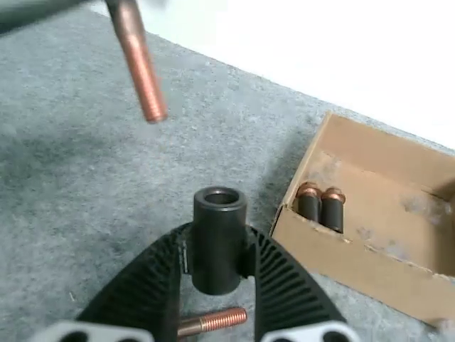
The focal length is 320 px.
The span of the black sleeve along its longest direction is 3.8 centimeters.
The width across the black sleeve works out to 2.2 centimeters.
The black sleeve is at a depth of 10.3 centimeters.
